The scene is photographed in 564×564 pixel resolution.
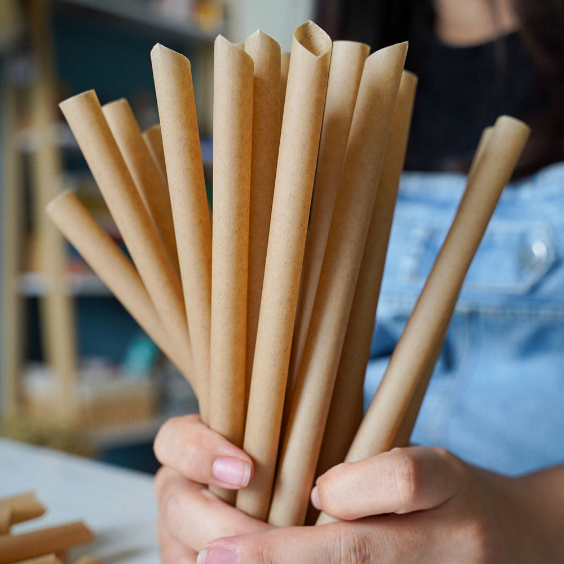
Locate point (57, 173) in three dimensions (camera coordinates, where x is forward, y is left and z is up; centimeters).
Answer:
(116, 42, 20)

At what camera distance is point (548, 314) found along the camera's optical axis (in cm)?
42

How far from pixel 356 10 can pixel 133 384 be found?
970mm

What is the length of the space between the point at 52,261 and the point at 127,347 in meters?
0.43

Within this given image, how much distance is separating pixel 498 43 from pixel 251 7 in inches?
38.2

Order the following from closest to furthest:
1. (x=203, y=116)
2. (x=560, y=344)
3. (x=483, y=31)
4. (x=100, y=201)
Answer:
(x=560, y=344) < (x=483, y=31) < (x=100, y=201) < (x=203, y=116)

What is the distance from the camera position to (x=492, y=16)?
0.53 meters

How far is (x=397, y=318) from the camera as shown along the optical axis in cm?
47

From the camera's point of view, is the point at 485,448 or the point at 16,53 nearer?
the point at 485,448

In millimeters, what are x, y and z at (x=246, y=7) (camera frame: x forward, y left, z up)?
(1409, 82, 630)

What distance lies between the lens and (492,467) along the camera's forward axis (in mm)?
423

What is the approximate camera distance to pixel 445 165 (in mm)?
547

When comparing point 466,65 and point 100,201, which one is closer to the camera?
point 466,65

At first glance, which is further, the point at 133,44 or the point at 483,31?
the point at 133,44

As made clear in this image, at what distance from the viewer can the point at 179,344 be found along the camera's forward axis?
0.20 meters

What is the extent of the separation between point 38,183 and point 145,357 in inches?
17.7

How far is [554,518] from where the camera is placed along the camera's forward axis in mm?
202

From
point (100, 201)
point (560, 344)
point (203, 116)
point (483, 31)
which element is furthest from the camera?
point (203, 116)

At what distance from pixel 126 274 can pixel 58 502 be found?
0.57 feet

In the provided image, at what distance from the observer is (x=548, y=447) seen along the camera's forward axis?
405 millimetres

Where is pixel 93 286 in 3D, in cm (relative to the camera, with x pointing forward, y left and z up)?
(129, 40, -1)

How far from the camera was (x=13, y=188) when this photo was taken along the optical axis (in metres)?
1.21

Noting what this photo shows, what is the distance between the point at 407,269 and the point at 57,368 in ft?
2.95
